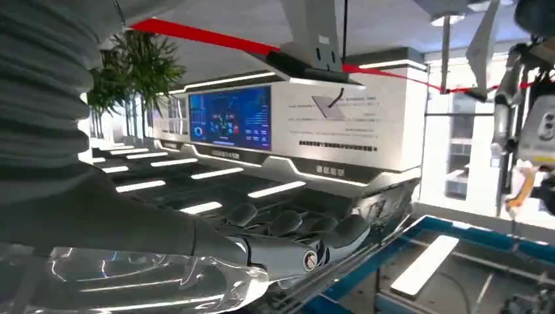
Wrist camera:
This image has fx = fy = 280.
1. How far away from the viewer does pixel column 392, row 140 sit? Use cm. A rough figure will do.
507 centimetres
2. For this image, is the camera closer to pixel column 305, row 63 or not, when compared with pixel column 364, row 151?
yes
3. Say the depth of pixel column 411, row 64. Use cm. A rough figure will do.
492 centimetres
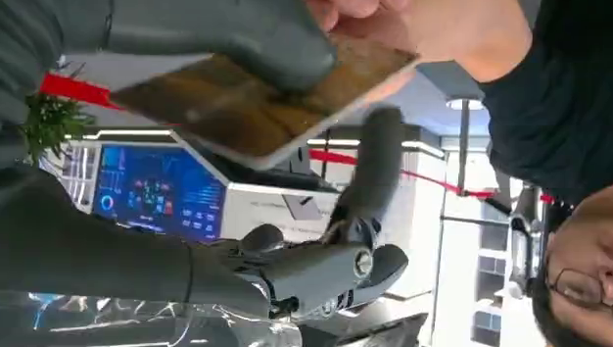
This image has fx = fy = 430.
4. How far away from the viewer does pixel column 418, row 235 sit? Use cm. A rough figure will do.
536 centimetres
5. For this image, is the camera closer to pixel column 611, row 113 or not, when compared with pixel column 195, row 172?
yes
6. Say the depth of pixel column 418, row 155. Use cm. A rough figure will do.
544 centimetres
